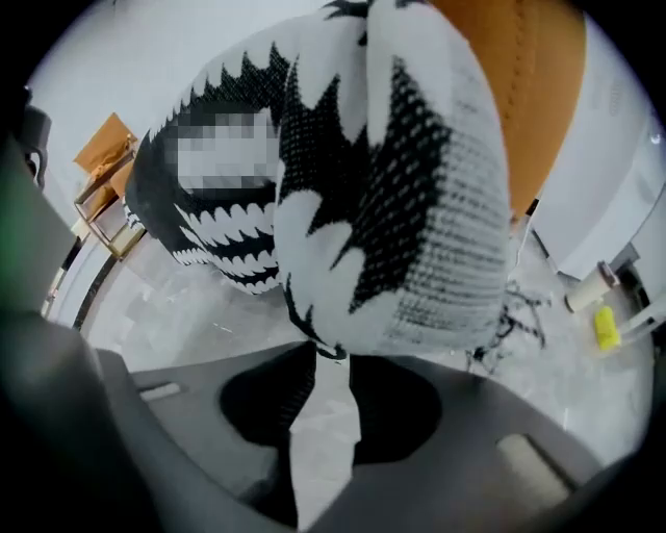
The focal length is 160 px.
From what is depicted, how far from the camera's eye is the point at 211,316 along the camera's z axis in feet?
1.074

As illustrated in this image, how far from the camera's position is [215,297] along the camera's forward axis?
0.361 metres

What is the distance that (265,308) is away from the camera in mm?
333

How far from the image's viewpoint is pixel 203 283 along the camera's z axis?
0.394 metres

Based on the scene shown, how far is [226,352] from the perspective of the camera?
275mm

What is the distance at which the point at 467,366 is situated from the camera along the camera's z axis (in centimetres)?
20.8

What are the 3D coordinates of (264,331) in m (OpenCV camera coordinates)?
(-0.150, 0.143, 0.301)

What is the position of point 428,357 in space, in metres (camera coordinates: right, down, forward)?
(0.169, 0.170, 0.236)

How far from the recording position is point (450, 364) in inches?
8.62

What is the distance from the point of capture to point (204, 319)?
1.066ft

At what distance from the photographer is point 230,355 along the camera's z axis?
271 millimetres
